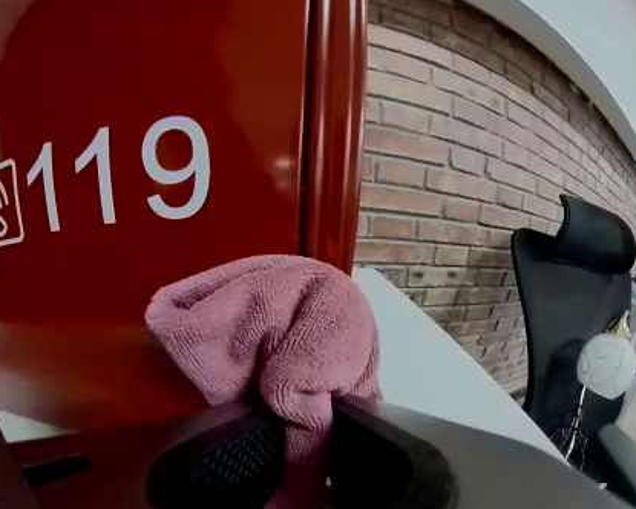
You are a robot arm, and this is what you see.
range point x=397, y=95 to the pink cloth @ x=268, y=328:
0.514 meters.
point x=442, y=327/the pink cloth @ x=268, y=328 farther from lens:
Point x=442, y=327.
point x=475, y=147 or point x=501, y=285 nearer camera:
Point x=475, y=147.
